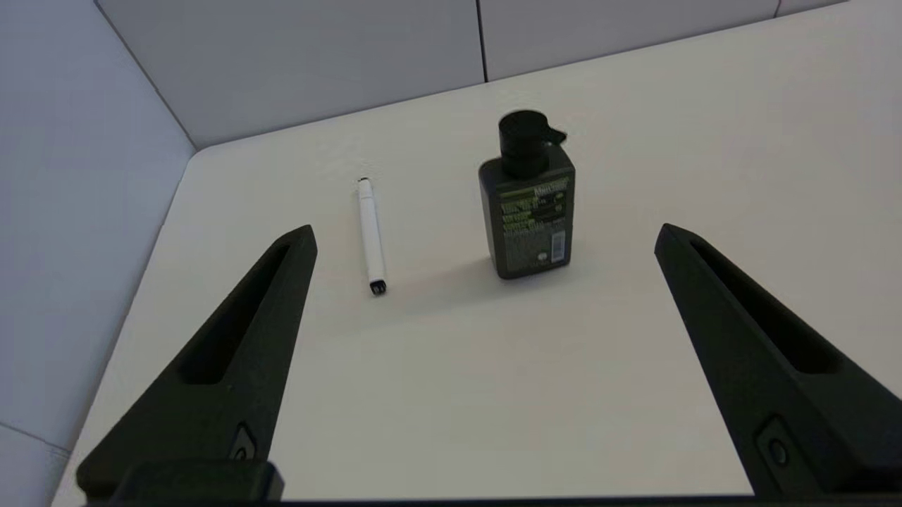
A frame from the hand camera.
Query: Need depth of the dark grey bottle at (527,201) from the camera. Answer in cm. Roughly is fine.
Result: 32 centimetres
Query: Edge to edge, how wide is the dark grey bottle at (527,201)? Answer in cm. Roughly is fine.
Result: 7 centimetres
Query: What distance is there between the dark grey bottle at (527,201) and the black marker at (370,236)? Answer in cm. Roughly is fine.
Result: 17 centimetres
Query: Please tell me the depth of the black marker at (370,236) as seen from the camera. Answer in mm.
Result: 431 millimetres
